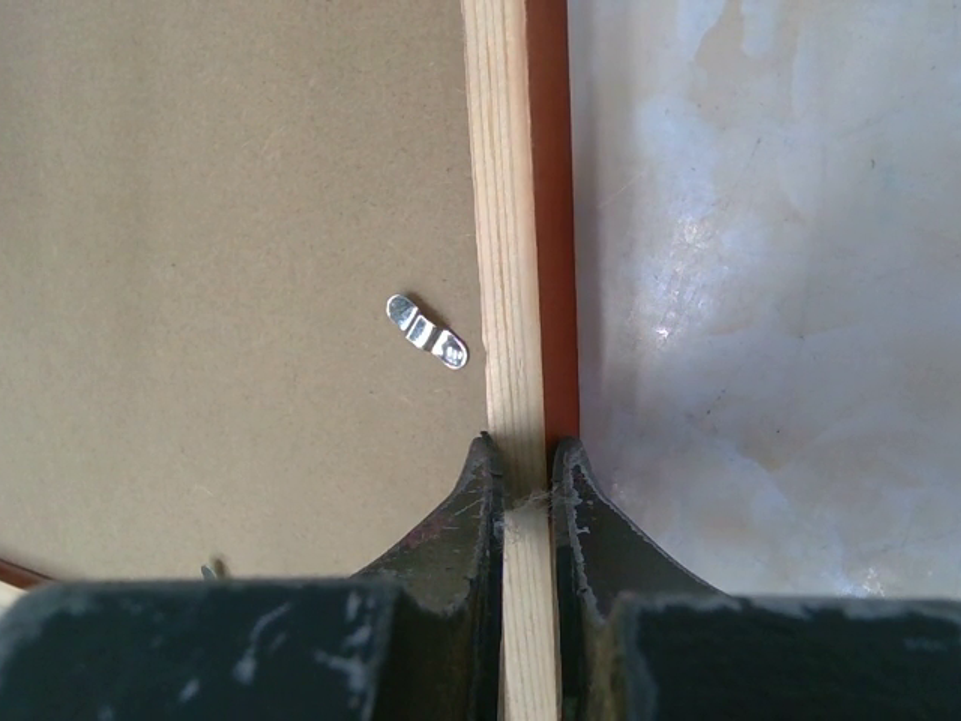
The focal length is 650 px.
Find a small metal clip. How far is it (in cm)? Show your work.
Position in the image: (428, 337)
Edges: (387, 304), (465, 362)
Size in the image = sqrt((465 - 387)^2 + (362 - 304)^2) = 97 px
Real size: about 2.6 cm
Distance from the camera = focal length * real size / size in the image = 650 * 2.6 / 97 = 17.4 cm
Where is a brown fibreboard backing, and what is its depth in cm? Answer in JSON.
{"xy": [194, 171], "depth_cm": 18.5}
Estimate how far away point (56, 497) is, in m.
0.26
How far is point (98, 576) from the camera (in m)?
0.27
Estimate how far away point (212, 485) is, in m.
0.22
